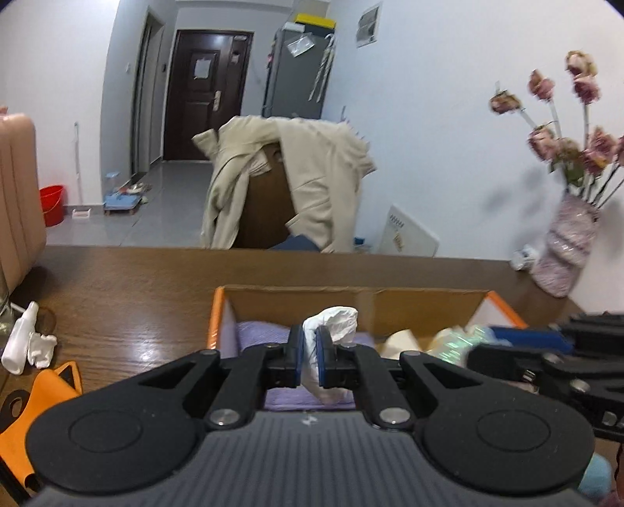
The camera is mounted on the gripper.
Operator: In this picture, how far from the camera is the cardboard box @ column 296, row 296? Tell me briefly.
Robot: Its depth is about 0.27 meters.
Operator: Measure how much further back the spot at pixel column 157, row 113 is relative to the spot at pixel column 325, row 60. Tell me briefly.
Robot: Just about 1.02 meters.
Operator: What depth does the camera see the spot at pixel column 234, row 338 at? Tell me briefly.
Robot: Approximately 0.25 meters.
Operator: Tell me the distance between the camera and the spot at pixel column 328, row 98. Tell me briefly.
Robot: About 2.40 meters.
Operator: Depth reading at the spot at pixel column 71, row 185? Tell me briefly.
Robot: Close to 1.85 meters.
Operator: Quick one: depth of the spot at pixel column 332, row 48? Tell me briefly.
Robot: Estimated at 2.24 meters.
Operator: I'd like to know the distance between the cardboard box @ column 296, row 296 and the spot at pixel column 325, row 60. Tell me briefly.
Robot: Looks like 2.81 meters.
